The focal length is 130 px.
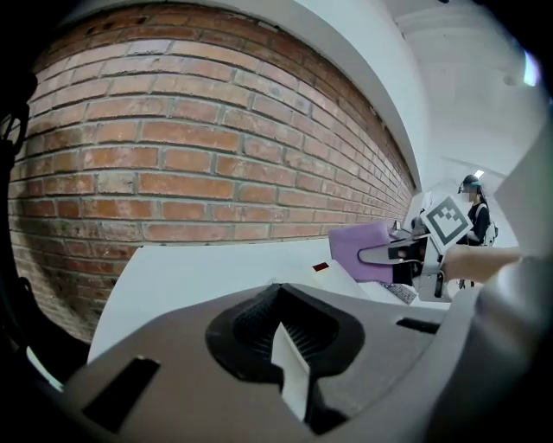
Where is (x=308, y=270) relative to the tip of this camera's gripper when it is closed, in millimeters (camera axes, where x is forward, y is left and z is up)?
(96, -44, -29)

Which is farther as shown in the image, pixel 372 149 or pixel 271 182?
pixel 372 149

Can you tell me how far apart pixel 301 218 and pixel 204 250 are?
336 mm

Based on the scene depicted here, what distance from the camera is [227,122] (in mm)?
257

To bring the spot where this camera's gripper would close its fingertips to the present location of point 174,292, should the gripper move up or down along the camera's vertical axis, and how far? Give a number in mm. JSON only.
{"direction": "down", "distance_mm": 71}

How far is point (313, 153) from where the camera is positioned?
15.75 inches

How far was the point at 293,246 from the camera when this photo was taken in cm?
44.8

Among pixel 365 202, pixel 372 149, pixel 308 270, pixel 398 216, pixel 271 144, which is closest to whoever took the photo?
pixel 308 270

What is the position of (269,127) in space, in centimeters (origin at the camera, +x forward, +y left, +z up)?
(30.6, 2.3, 25.0)

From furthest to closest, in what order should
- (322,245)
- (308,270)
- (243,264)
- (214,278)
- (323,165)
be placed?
(322,245) → (323,165) → (243,264) → (214,278) → (308,270)

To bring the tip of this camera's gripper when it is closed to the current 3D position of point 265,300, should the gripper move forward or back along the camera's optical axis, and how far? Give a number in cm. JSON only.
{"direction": "back", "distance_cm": 2.9}

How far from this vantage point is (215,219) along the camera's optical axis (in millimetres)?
326

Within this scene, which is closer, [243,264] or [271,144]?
[243,264]

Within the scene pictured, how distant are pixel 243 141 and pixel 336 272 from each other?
35.9 centimetres

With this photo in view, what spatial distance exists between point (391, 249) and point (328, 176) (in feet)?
1.22

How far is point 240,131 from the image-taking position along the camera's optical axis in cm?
27.8

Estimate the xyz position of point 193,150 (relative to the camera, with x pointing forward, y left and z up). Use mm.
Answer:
(246, 190, 161)

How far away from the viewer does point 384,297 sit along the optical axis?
24.9cm

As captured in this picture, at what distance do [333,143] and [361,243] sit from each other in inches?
15.60

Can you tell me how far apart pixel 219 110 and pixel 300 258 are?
1.468 ft

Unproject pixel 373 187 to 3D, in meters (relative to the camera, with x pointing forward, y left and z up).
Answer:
(0.685, -0.591, 0.206)

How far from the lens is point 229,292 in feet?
0.69

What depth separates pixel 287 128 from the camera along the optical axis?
0.33 m

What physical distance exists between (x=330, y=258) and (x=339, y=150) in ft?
1.34

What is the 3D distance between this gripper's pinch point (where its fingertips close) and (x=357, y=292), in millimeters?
164

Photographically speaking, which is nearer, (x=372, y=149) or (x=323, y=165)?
(x=323, y=165)

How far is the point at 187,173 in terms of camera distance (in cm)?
25.7
